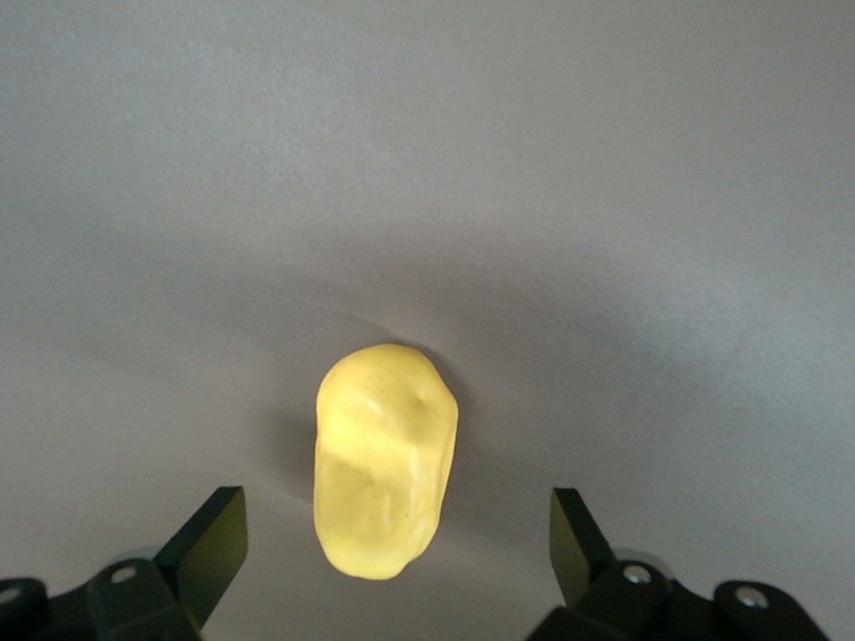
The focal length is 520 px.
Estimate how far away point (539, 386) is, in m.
0.217
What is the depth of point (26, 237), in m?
0.204
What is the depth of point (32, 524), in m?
0.233
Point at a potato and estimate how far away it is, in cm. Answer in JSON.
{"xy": [385, 458], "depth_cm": 16.1}
